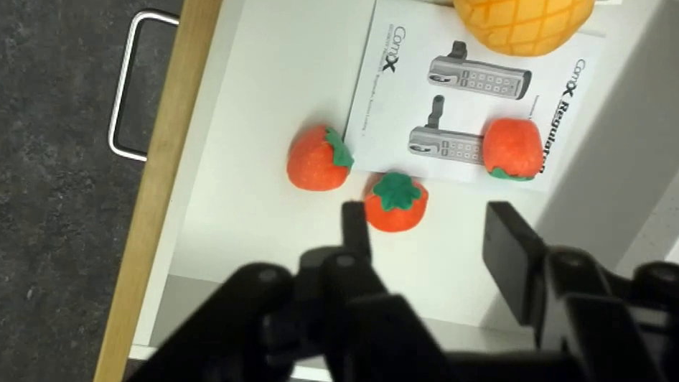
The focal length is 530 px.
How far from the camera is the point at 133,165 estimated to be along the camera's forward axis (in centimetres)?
115.7

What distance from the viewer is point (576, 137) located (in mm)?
496

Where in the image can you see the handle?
(122, 87)

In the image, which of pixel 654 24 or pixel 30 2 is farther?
pixel 30 2

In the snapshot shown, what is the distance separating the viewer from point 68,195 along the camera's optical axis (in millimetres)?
1164

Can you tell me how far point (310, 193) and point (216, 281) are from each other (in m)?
0.131

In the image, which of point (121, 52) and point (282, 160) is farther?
point (121, 52)

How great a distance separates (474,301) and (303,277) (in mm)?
475

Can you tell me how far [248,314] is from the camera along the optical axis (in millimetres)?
106

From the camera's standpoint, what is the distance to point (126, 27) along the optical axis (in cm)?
102.3

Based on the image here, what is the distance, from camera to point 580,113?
0.484 meters

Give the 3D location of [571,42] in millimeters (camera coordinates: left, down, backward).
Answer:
(-198, -128, -449)

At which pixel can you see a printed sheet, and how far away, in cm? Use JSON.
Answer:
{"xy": [412, 95], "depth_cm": 44.5}

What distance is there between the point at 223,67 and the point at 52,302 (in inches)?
47.44

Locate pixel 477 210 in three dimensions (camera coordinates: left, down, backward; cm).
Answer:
(-13.3, 1.8, -51.3)

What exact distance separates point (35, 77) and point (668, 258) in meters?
1.104

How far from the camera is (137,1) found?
39.58 inches

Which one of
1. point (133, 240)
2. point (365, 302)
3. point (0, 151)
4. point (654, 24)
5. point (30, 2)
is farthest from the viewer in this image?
point (0, 151)

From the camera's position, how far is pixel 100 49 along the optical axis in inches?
40.74
